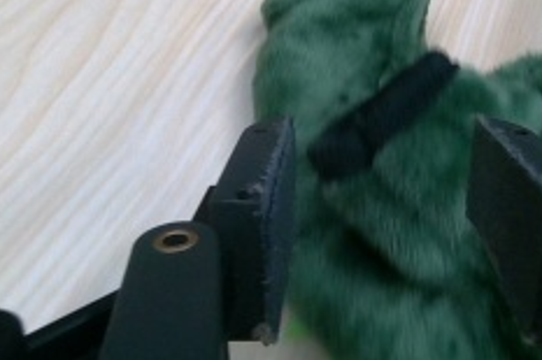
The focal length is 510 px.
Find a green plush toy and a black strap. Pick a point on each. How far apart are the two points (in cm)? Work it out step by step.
Green plush toy: at (391, 284), depth ≈ 14.9 cm
Black strap: at (345, 149), depth ≈ 15.1 cm
Offset in the image plane ≈ 4.2 cm
Depth offset = 15.1 − 14.9 = 0.2 cm
Straight-line distance = √(offset in the image plane² + depth offset²) = √(4.2² + 0.2²) = 4.2 cm
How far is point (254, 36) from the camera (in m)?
0.24
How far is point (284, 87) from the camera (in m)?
0.19
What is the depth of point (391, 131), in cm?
15.6
